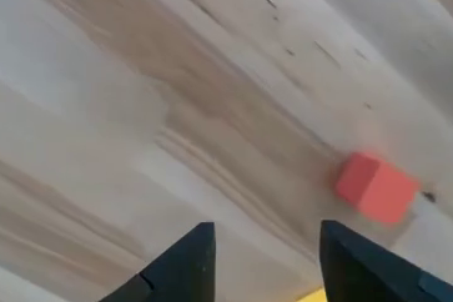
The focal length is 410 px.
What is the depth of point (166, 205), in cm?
23.6
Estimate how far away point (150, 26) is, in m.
0.207
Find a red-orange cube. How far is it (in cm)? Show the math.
Pixel: (377, 187)
Edge pixels: (342, 172), (408, 205)
Apparent span = √((408 − 342)² + (205 − 172)²) = 74 px
Actual span ≈ 4.1 cm
Distance = focal length × actual span ÷ apparent span = 410 × 4.1 ÷ 74 = 22.7 cm
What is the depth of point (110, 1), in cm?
20.0
